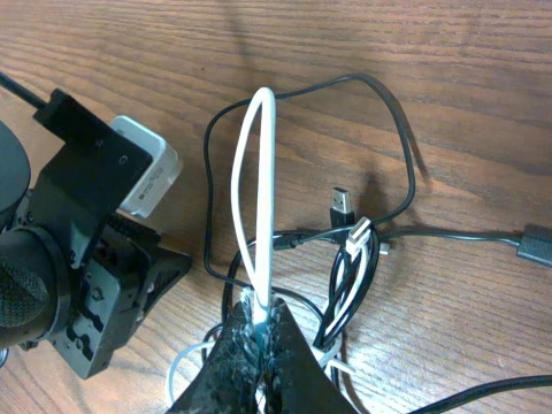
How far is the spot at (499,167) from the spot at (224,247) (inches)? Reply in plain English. Between the spot at (499,167) and the spot at (224,247), the distance is 7.0 in.
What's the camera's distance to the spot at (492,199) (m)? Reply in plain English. Seen from the camera, the spot at (492,199) lies at a depth of 0.209 m.
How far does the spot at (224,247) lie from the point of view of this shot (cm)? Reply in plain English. In camera coordinates, the spot at (224,247) has a depth of 27.0 cm.
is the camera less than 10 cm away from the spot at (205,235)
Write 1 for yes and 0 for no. 0
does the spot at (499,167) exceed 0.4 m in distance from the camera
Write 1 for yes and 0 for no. 0
